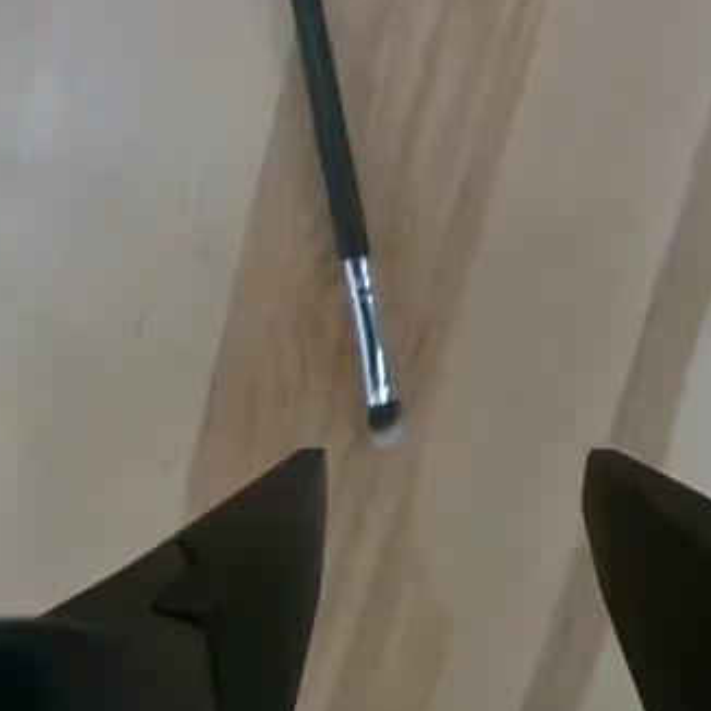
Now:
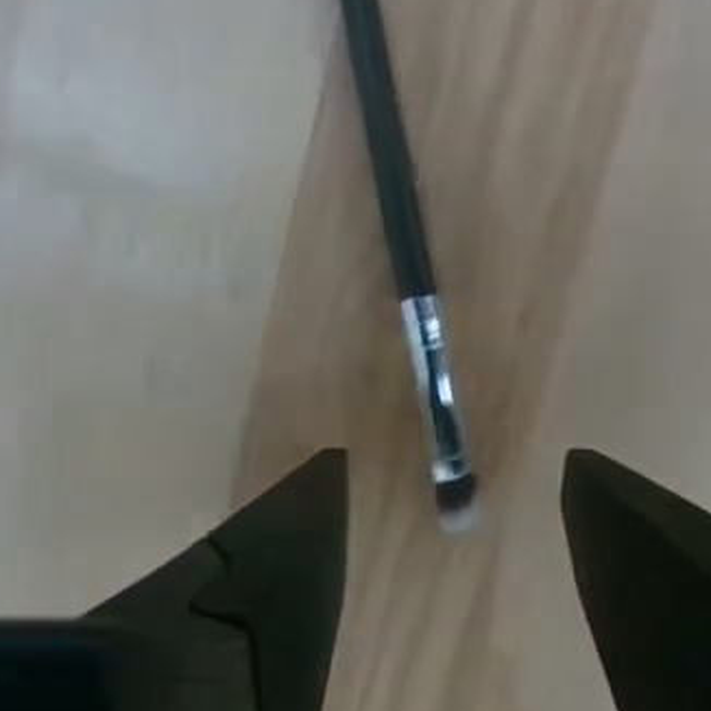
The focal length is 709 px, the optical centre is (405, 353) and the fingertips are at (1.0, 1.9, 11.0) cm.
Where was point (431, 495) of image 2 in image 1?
[364, 417]
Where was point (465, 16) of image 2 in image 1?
[393, 41]
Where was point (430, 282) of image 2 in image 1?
[365, 246]
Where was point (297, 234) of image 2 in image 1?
[259, 209]
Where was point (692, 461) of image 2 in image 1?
[568, 393]
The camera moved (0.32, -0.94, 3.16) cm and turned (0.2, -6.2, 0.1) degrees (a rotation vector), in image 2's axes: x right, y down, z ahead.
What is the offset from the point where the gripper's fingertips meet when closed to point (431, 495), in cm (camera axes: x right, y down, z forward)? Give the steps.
In image 1: (364, 417)
Lens distortion: small
With the camera's turn undone = (364, 417) rotated by (-0.2, 6.2, -0.1) degrees = (441, 419)
Shift in y = 419 − 495 = -76 px
Pixels from centre = 419 − 353 = 66 px
Depth = (focal length × move down − pixels from centre × move ahead) ÷ shift = (709 × (-0.94) − 66 × 3.16) ÷ (-76) = (-666.46 − 208.56) ÷ (-76) = -875.02 ÷ (-76) = 11.5 cm
Right of the camera = (x − centre x) × depth ÷ focal length = (431 − 405) × 11.5 ÷ 709 = 0.4 cm
Down from the camera = (y − centre y) × depth ÷ focal length = (495 − 353) × 11.5 ÷ 709 = 2.3 cm
Offset = (right, down, depth) − fingertips = (0.4, 2.3, 11.5) − (1.0, 1.9, 11.0) = (-0.6, 0.4, 0.5) cm
Between the fingers? yes
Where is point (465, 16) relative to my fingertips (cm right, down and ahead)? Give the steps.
In image 1: (393, 41)
Lens distortion: small
With the camera's turn undone = (393, 41) rotated by (-0.2, 6.2, -0.1) degrees = (469, 43)
Shift in y = 43 − 16 = 27 px
Pixels from centre = 43 − 353 = -310 px
Depth = (focal length × move down − pixels from centre × move ahead) ÷ shift = (709 × (-0.94) − (-310) × 3.16) ÷ 27 = (-666.46 − (-979.6)) ÷ 27 = 313.14 ÷ 27 = 11.6 cm
Right of the camera = (x − centre x) × depth ÷ focal length = (465 − 405) × 11.6 ÷ 709 = 1.0 cm
Down from the camera = (y − centre y) × depth ÷ focal length = (16 − 353) × 11.6 ÷ 709 = -5.5 cm
Offset = (right, down, depth) − fingertips = (1.0, -5.5, 11.6) − (1.0, 1.9, 11.0) = (0.0, -7.4, 0.6) cm
Between the fingers? no
